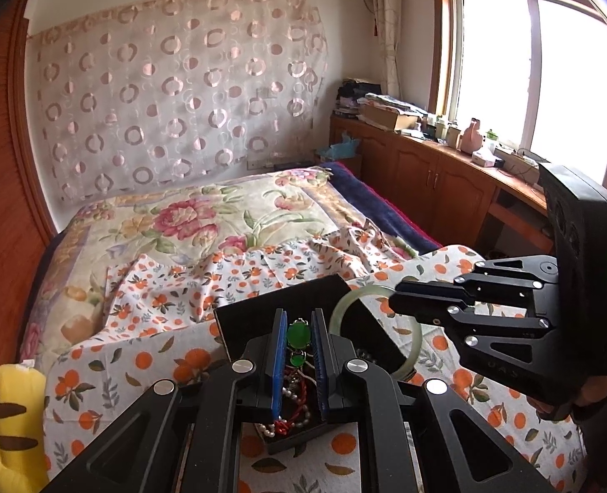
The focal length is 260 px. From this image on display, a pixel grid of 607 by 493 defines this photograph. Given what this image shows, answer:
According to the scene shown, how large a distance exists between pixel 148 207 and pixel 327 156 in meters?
1.251

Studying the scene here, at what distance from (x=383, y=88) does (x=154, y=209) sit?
1.895 meters

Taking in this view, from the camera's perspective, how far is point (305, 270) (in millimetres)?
721

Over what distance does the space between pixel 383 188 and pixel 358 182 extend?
0.571 m

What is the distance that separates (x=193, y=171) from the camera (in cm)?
179.3

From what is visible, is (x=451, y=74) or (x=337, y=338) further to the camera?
(x=451, y=74)

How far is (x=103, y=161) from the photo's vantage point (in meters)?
1.372

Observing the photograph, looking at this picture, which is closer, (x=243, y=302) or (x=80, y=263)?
(x=243, y=302)

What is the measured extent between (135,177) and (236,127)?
2.837ft

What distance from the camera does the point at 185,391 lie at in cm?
6.7

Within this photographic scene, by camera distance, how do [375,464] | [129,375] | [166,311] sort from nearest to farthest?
1. [375,464]
2. [129,375]
3. [166,311]

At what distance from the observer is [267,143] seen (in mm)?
1926

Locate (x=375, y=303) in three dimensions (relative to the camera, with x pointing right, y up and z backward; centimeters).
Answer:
(8.7, -6.8, -29.7)

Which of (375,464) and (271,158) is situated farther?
(271,158)

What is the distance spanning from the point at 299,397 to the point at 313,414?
2.0 centimetres

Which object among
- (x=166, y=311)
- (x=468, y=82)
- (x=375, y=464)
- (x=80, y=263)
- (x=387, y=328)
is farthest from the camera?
(x=468, y=82)

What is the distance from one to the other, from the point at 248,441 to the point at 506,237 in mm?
1760

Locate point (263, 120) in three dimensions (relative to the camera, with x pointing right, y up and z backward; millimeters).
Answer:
(-310, 978, -1810)

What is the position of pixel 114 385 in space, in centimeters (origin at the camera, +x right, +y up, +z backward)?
(-19.4, -14.1, -18.0)

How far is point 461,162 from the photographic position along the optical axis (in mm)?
1127

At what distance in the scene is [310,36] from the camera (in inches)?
59.93

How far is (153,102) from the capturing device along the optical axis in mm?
1350

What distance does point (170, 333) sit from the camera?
24.3cm
